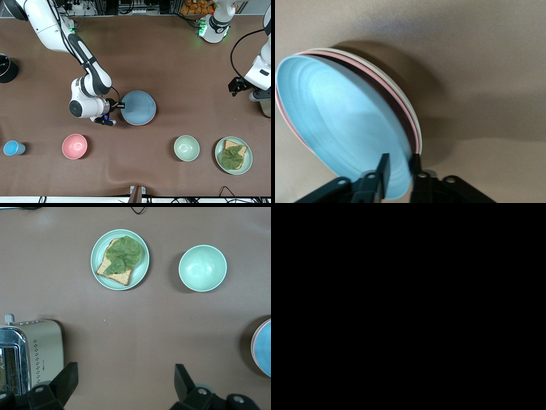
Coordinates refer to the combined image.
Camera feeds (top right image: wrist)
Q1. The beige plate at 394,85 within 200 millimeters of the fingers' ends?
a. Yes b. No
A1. a

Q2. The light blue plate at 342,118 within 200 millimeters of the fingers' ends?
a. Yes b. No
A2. a

